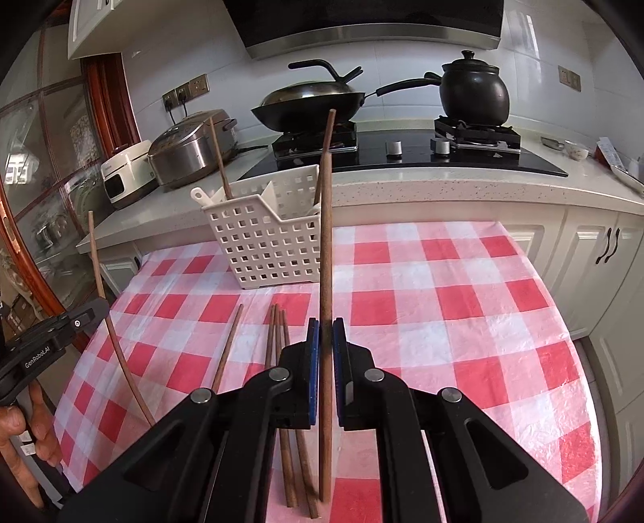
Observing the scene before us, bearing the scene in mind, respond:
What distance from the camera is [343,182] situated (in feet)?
1.305

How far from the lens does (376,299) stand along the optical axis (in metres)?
0.313

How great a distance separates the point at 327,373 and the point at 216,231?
25.8 cm

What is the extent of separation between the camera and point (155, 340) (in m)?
0.311

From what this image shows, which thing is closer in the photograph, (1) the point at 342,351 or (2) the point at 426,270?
(1) the point at 342,351

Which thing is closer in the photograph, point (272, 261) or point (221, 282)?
point (272, 261)

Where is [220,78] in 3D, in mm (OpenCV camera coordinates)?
(-422, -767, 734)

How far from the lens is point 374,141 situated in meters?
0.629

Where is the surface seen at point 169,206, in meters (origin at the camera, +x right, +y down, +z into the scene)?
(-0.394, -0.151, 0.533)

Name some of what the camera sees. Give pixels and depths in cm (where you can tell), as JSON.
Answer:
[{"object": "wooden glass cabinet", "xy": [48, 201]}, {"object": "basket", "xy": [262, 246], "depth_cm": 32.1}]

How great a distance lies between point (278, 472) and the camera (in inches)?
6.44

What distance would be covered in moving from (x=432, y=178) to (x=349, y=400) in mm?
389

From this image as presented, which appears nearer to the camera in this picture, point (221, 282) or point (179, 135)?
point (221, 282)

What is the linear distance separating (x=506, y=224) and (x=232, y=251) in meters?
0.512

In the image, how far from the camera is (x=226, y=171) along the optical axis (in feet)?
2.197

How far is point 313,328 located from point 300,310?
0.697 ft

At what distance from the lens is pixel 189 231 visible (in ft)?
1.675

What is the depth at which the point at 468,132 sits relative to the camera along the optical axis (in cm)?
47.3
